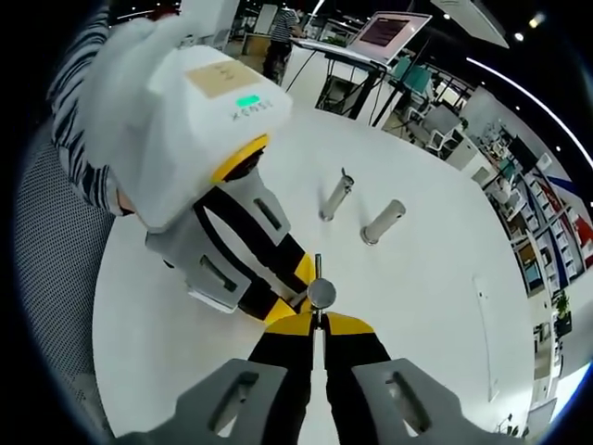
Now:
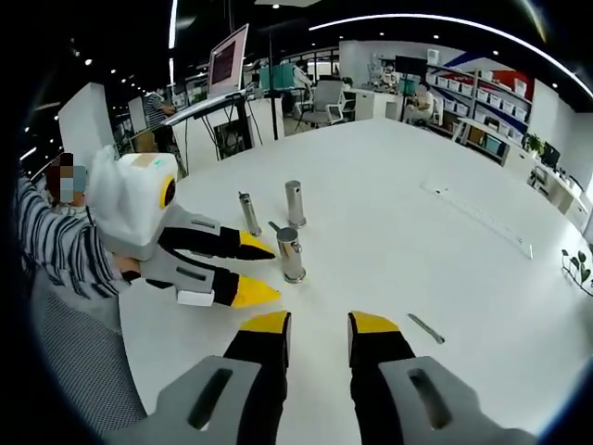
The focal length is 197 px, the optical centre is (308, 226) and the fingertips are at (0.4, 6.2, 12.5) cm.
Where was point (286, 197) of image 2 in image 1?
[382, 211]
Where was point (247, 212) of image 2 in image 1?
[340, 200]
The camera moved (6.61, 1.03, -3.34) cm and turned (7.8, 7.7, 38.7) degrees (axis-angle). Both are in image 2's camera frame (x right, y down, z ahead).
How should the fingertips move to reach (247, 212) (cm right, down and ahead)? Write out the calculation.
Same point in image 1: (340, 200)
Lens distortion: small
Without the rotation = (340, 200) rotated by (-7.8, -7.7, -38.7) degrees = (301, 220)
Disparity in x = 301 - 247 = 54 px
Pixels from centre = 301 - 308 = -7 px
Depth = (focal length * move right - pixels from centre * move ahead) / disparity = (197 * 6.61 - (-7) * (-3.34)) / 54 = (1302.17 - 23.38) / 54 = 1278.79 / 54 = 23.7 cm
Right of the camera ≈ -7.6 cm
Down from the camera ≈ -1.7 cm
From the fingertips = (right, down, depth) - fingertips = (-7.6, -1.7, 23.7) - (0.4, 6.2, 12.5) = (-8.0, -7.9, 11.2) cm
Between the fingers? no
